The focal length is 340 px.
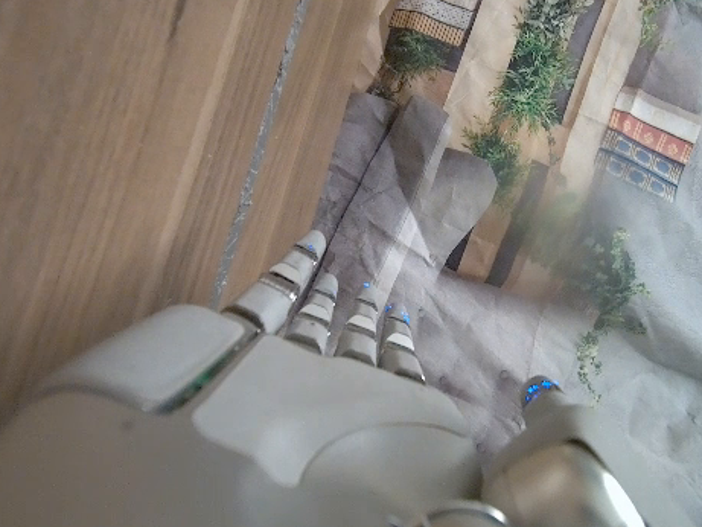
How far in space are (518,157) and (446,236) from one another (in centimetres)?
15.9

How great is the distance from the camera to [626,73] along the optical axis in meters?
0.524

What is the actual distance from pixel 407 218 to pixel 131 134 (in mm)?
449

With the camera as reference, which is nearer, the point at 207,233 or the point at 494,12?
the point at 207,233

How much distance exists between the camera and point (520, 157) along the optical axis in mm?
520

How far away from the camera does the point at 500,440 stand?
1.638 feet

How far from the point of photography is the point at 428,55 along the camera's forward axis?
0.549 meters

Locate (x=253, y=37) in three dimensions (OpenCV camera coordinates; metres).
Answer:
(-0.061, -0.135, 0.233)

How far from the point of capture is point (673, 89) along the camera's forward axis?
51.5 centimetres

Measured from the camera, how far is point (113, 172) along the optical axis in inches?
6.17

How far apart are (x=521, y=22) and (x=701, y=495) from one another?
766 millimetres

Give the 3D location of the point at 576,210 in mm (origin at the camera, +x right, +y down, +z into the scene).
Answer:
(358, -77, 508)

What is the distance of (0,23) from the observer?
4.24 inches

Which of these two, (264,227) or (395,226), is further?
(395,226)

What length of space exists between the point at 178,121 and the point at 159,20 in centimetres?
4.1

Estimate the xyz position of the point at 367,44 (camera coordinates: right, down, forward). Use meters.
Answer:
(0.031, -0.327, 0.565)

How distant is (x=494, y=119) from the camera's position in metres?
0.528

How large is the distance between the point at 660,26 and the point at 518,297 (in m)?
0.472

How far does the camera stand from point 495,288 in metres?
0.548

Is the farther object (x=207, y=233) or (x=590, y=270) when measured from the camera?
(x=590, y=270)

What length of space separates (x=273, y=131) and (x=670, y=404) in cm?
71.1

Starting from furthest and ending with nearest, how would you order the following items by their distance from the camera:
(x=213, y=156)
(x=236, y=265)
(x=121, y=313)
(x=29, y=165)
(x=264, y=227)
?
(x=264, y=227) → (x=236, y=265) → (x=213, y=156) → (x=121, y=313) → (x=29, y=165)

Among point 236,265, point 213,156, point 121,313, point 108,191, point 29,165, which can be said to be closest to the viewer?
point 29,165
